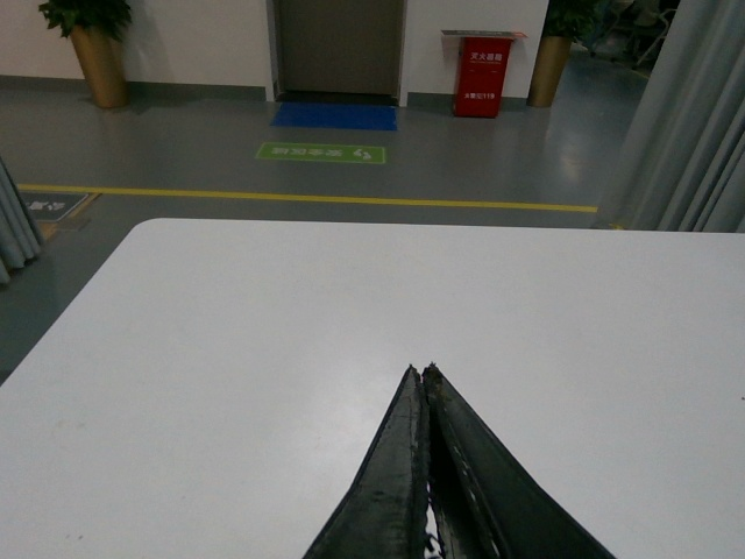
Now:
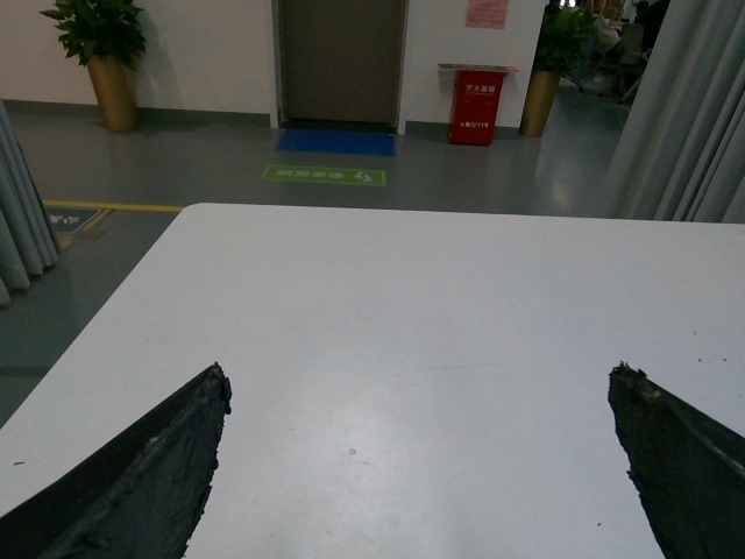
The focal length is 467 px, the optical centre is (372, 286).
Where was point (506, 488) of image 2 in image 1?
out of view
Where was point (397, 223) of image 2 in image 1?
[381, 234]
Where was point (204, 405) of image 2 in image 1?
on the gripper
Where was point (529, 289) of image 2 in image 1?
[529, 324]
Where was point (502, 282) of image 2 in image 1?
[498, 314]
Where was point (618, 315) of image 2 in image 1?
[633, 359]
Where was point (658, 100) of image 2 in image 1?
[680, 74]
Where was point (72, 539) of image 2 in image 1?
on the gripper
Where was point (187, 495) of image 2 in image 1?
on the gripper
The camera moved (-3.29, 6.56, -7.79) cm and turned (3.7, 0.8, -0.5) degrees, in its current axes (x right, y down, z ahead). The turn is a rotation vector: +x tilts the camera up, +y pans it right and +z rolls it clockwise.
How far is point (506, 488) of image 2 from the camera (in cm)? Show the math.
Match in image 1: out of view, so can't triangulate
Depth by eye ≈ 30.5 cm
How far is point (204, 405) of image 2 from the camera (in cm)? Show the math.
Match in image 1: it moves with the camera, so can't triangulate
Depth by eye ≈ 8.6 cm
